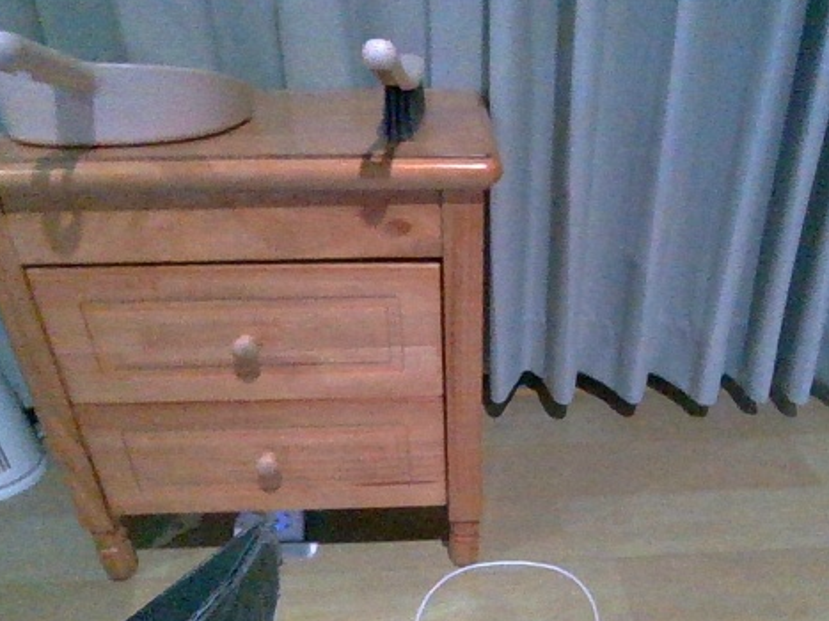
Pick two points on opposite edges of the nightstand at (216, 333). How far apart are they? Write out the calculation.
Actual size ≈ 44.9 cm
Endpoints: (12, 342), (482, 323)
Apparent size = sqrt((482 - 12)^2 + (342 - 323)^2) = 470 px
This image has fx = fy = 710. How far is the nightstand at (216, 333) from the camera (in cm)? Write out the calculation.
Depth = focal length * actual size / apparent size = 710 * 44.9 / 470 = 67.8 cm
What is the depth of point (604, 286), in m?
1.048
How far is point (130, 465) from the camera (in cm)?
75.4
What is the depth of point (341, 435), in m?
0.752
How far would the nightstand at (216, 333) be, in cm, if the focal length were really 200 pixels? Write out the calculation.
Depth = focal length * actual size / apparent size = 200 * 44.9 / 470 = 19.1 cm
